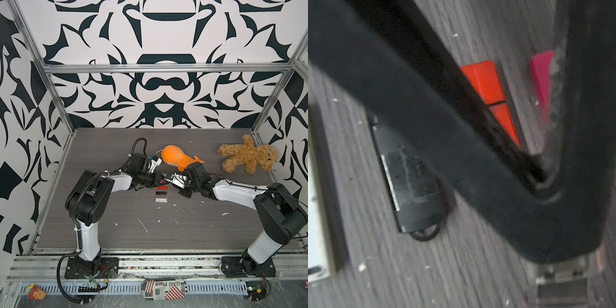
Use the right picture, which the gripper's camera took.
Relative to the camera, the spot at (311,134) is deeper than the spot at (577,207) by 8.5cm.
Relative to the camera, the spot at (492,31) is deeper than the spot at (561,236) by 8.9cm.
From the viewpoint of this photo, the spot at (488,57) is 16.0cm away.
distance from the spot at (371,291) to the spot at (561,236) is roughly 9.0cm
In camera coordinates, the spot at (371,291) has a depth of 14.6cm.
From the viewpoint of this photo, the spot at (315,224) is 14.2cm away.
